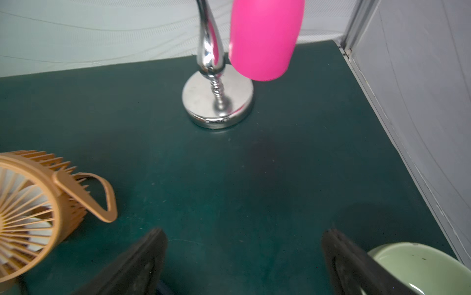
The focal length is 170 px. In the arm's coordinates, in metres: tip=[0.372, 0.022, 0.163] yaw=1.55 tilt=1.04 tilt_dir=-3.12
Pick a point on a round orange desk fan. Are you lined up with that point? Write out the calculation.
Round orange desk fan: at (45, 199)
Spot straight below the gripper: (246, 250)
Offset right in the image ~ -0.241 m
Offset up in the image ~ 0.045 m
Image right, in the arm's axes = (cos(yaw), sin(yaw)) = (cos(1.55), sin(1.55)) = (0.021, 1.000)
Image up, in the arm's axes = (-sin(yaw), cos(yaw)) = (-1.000, 0.021)
Move = offset right * image right + offset up * image up = -0.241 * (0.021, 1.000) + 0.045 * (-1.000, 0.021) = (-0.050, -0.240) m
New position = tip + move = (0.372, 0.022) + (-0.050, -0.240) = (0.322, -0.218) m
Distance to move = sqrt((-0.050)**2 + (-0.240)**2) = 0.245 m
Lined up (within 0.02 m)? 0.245 >= 0.02, so no
